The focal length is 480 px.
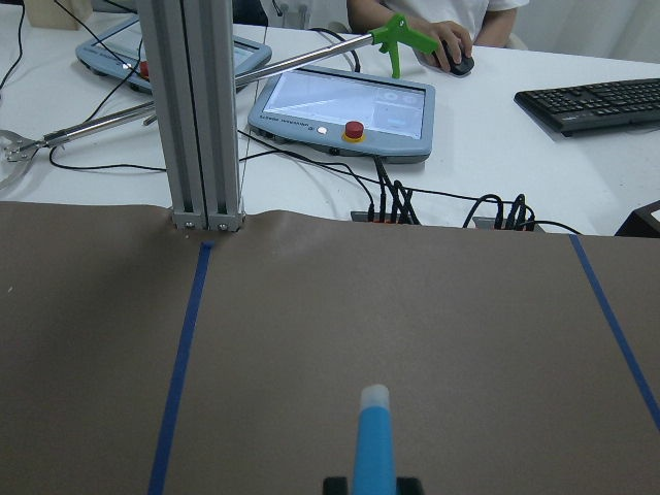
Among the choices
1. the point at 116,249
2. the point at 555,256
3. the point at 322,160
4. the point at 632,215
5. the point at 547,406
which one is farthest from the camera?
the point at 322,160

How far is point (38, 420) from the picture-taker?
34.9 cm

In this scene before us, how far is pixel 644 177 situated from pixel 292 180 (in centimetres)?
60.3

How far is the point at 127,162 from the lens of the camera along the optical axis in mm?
713

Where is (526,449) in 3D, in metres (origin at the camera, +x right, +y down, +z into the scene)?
(0.153, 0.159, 0.372)

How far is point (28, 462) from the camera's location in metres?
0.329

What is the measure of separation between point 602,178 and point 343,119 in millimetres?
447

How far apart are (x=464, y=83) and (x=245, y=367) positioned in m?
0.802

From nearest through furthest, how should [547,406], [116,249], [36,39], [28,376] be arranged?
[28,376] → [547,406] → [116,249] → [36,39]

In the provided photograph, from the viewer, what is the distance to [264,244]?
481mm

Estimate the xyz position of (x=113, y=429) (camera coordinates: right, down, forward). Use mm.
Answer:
(-159, 135, 350)

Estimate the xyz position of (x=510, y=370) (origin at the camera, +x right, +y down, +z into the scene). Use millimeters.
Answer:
(159, 110, 417)

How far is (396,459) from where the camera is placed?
357 millimetres

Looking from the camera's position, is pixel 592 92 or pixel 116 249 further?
pixel 592 92

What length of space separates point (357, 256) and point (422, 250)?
71mm

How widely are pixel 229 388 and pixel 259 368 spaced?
0.029m

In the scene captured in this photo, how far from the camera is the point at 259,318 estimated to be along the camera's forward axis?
42.7 cm

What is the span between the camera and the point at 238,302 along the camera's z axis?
17.12 inches

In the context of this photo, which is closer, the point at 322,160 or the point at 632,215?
the point at 632,215

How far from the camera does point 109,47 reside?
2.842 ft

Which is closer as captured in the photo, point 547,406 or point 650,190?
point 547,406

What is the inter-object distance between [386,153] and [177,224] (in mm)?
377

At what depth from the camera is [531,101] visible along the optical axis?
3.000 ft
